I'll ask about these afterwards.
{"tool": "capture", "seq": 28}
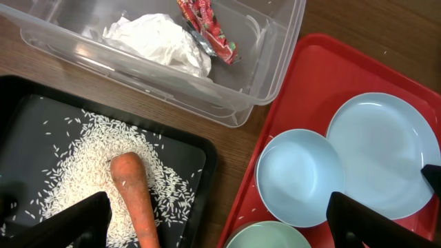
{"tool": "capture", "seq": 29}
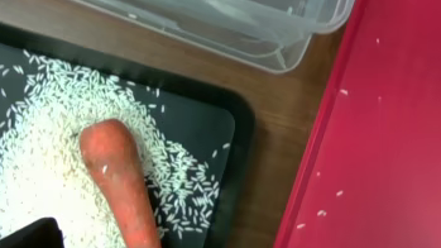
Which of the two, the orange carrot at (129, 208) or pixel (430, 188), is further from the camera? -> Pixel (430, 188)
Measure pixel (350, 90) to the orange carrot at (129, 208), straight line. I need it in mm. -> About 205 millimetres
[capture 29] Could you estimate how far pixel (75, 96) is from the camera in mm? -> About 332 millimetres
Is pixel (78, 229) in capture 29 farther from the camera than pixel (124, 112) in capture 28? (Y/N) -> Y
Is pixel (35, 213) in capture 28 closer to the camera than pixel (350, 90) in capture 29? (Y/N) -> Y
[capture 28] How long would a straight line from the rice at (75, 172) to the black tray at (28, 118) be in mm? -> About 91 millimetres
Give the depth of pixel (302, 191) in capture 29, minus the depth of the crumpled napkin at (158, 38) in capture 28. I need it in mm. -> 66 millimetres
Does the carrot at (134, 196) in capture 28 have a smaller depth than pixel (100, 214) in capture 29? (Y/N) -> Y
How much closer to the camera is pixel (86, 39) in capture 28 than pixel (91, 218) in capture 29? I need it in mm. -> 120 millimetres
